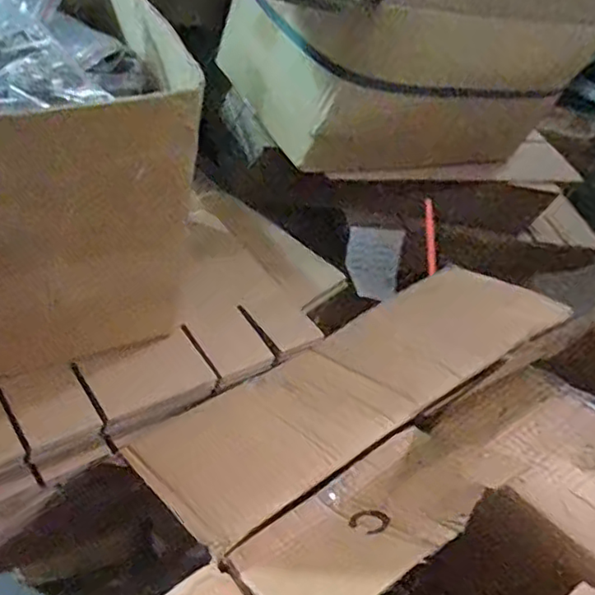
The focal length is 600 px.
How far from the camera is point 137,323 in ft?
1.793

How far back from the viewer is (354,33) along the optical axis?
76.3cm

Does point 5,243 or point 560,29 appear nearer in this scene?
point 5,243

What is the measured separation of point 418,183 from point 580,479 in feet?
1.915

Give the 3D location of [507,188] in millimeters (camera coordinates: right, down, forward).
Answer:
(330, -167, 1099)

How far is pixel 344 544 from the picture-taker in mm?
429

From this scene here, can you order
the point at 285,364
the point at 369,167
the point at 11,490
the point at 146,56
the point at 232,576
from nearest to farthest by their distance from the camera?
the point at 232,576
the point at 11,490
the point at 146,56
the point at 285,364
the point at 369,167

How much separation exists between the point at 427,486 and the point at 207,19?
67.9cm

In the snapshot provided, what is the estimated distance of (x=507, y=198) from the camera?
1110 millimetres

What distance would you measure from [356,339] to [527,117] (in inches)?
23.23

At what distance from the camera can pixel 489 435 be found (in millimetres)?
548

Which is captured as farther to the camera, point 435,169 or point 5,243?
point 435,169

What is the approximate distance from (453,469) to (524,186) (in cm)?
74.7

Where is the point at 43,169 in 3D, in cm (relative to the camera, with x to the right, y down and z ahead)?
(-17.1, -8.5, 39.5)

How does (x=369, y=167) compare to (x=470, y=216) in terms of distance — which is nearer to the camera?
(x=369, y=167)

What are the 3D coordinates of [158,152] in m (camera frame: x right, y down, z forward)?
(-0.110, -0.110, 0.474)

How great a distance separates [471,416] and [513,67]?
598 mm

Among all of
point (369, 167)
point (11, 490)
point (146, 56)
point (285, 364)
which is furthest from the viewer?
point (369, 167)

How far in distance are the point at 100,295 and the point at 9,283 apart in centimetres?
8.3

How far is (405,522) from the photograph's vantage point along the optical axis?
1.422ft

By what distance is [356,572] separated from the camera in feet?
1.296

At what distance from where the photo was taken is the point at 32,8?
475 millimetres

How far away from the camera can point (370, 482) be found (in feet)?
1.603
